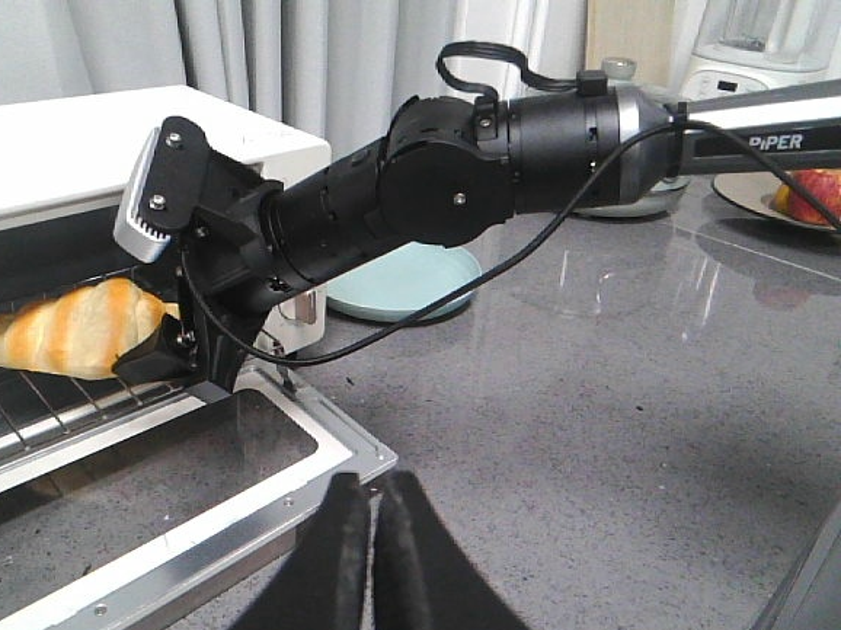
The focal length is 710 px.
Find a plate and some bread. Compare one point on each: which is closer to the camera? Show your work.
Plate: pixel (409, 277), depth ≈ 77.4 cm
Bread: pixel (76, 333), depth ≈ 44.4 cm
Compare the depths: 44.4 < 77.4
Answer: bread
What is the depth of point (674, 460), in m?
0.550
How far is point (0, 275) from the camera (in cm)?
54.5
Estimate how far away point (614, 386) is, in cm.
63.4
